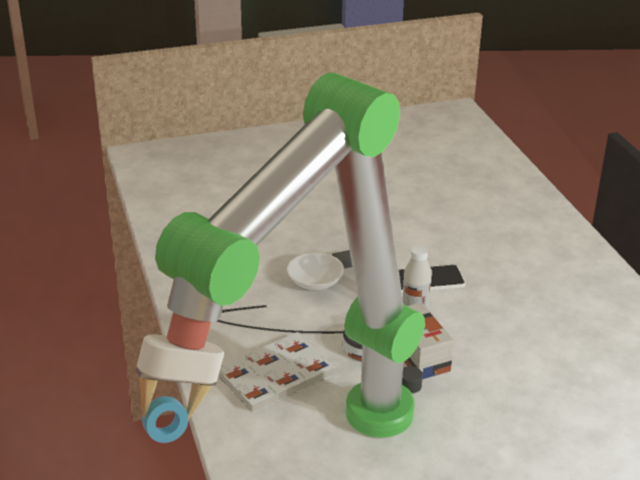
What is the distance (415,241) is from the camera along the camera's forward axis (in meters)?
2.27

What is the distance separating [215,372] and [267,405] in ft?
1.66

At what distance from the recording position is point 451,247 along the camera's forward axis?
224.9 cm

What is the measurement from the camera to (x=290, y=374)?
6.191 ft

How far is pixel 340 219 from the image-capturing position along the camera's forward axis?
2.33 meters

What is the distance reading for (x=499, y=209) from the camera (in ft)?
7.79

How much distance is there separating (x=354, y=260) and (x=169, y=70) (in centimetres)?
109.8

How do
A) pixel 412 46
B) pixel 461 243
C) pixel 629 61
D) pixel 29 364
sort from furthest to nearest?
pixel 629 61, pixel 29 364, pixel 412 46, pixel 461 243

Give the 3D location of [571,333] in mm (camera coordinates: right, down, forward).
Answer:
(462, 172, 2018)

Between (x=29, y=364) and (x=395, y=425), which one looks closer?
(x=395, y=425)

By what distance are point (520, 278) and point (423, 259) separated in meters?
0.29

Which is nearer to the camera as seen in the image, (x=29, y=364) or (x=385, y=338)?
(x=385, y=338)

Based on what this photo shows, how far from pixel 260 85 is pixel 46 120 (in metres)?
2.18

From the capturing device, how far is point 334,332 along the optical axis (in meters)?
2.01

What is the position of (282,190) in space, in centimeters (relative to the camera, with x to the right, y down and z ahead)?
(-4.6, -6.1, 135.0)

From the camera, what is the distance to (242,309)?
81.25 inches

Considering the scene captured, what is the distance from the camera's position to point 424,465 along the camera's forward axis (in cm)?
173.6
